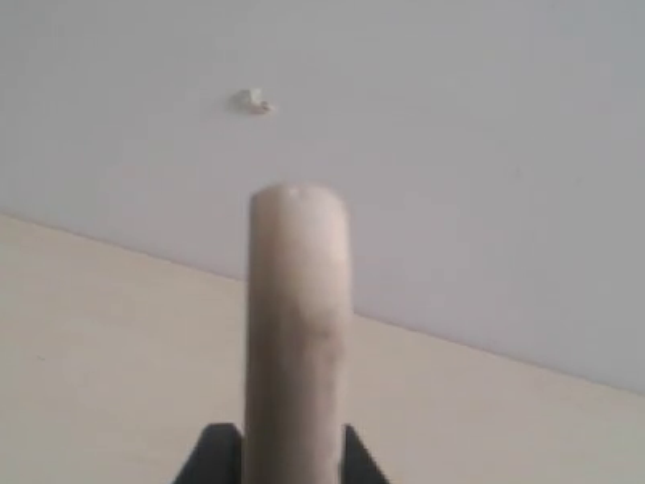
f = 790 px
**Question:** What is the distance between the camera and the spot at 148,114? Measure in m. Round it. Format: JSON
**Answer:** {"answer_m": 0.51}

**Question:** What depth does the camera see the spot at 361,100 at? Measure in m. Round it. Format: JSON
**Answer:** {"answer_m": 0.49}

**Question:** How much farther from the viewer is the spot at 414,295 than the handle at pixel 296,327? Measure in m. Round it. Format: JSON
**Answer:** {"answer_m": 0.46}

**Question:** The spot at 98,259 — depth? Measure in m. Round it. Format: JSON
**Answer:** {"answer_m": 0.52}

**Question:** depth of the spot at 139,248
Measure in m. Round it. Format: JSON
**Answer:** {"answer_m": 0.54}

